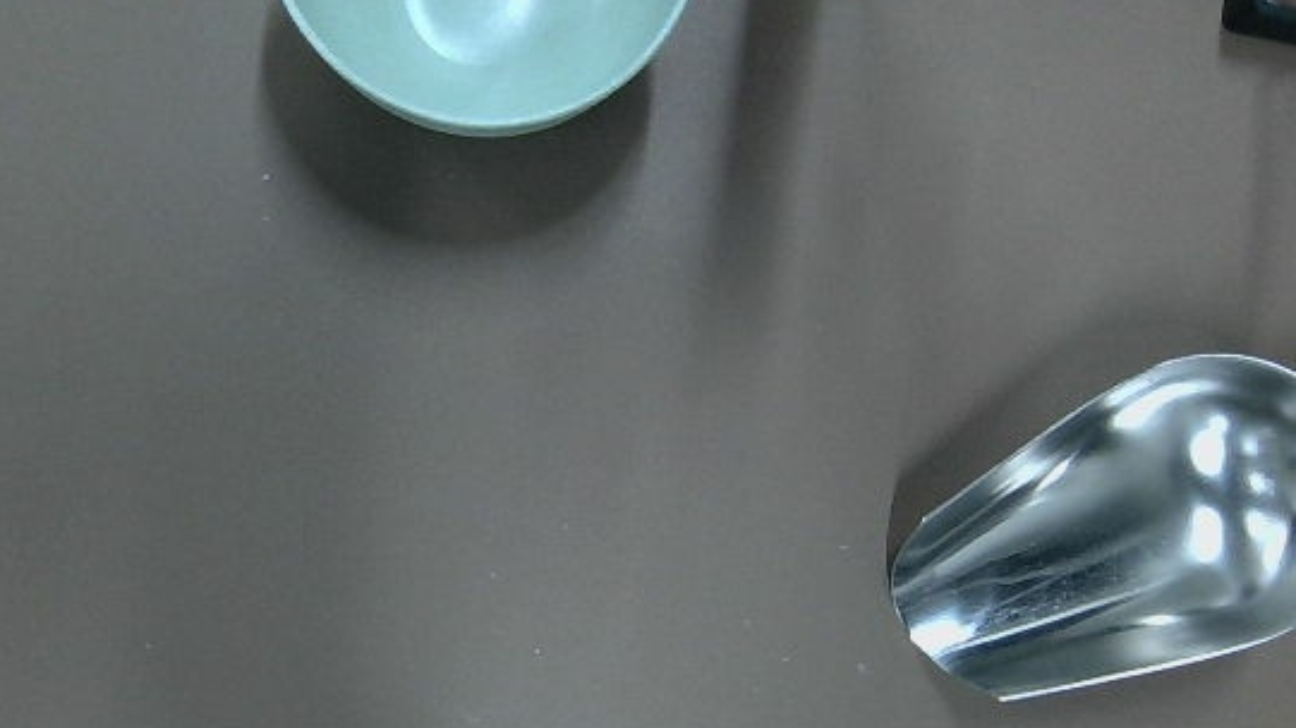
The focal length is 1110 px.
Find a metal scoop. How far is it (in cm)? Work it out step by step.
Position in the image: (1105, 540)
Edges: (1076, 410), (1137, 676)
Size in pixels = √((1137 − 1076)² + (676 − 410)²) = 273 px
Actual size ≈ 9.3 cm
Depth = focal length × actual size ÷ size in pixels = 1110 × 9.3 ÷ 273 = 37.8 cm
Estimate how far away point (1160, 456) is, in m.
0.38
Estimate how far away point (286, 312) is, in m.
0.38
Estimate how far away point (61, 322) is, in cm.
37.8
